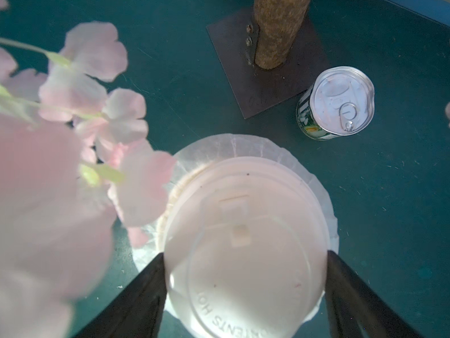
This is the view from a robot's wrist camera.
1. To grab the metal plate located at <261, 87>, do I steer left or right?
For the metal plate located at <261, 87>, it's right.
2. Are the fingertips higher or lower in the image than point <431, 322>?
The fingertips are higher in the image.
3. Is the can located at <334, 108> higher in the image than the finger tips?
Yes.
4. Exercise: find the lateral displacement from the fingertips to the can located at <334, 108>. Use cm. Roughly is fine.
Estimate: 11 cm to the right.
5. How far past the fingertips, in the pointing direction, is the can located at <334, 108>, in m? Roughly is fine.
Estimated 0.16 m.
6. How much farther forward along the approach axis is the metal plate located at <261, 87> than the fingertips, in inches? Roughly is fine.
About 9 in.
